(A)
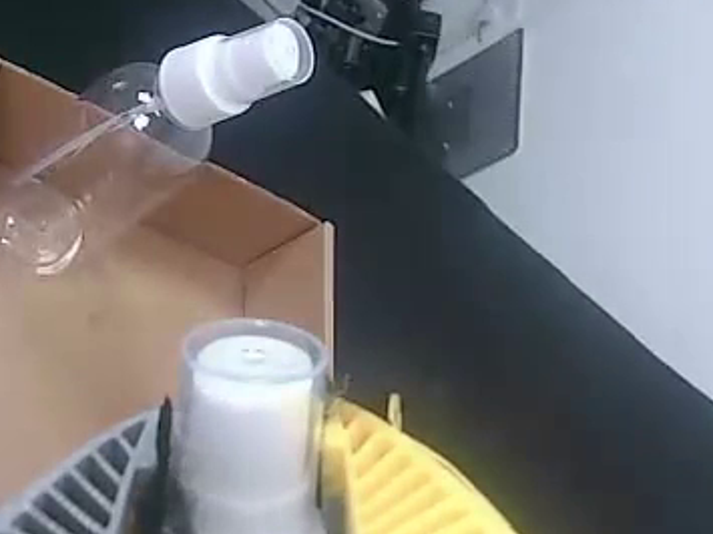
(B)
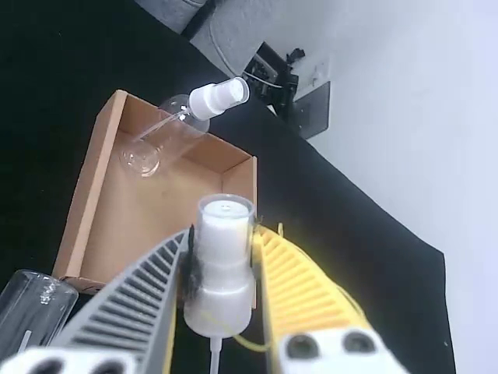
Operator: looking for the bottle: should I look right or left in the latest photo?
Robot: left
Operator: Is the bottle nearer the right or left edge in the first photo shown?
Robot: left
